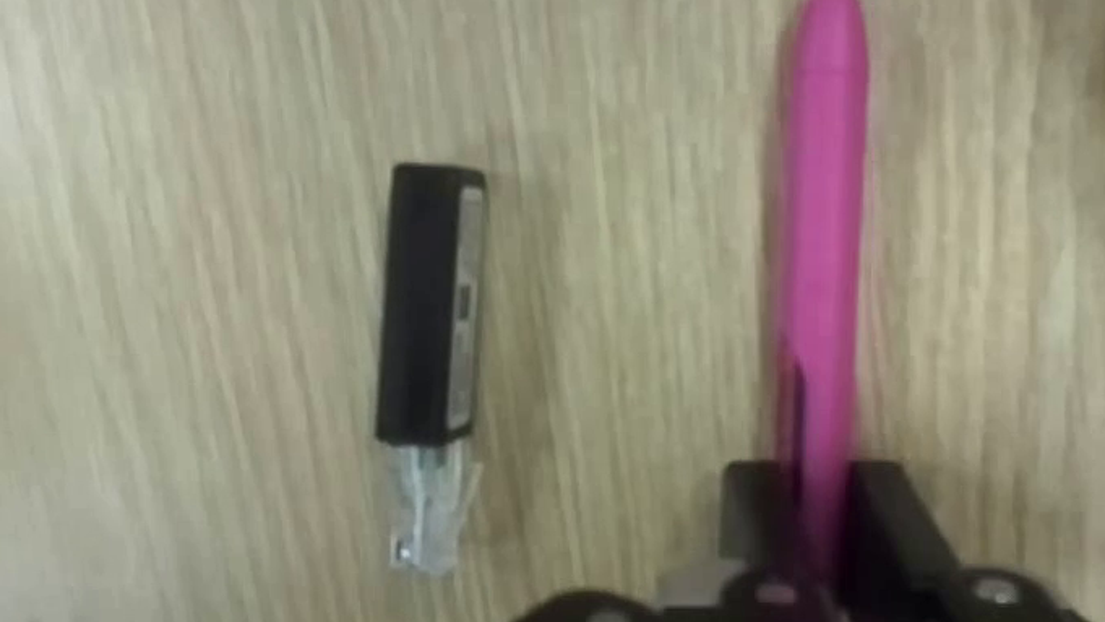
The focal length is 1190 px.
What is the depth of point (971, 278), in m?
0.161
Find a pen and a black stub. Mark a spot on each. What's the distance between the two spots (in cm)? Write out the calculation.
Pen: at (826, 182), depth ≈ 15.4 cm
Black stub: at (424, 306), depth ≈ 16.0 cm
Difference across the image ≈ 5.5 cm
Depth difference = 16.0 - 15.4 = 0.6 cm
Straight-line distance = √(difference across the image² + depth difference²) = √(5.5² + 0.6²) = 5.5 cm
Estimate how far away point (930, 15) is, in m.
0.156
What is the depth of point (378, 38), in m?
0.170
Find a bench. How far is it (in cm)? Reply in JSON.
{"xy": [60, 510], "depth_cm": 19.3}
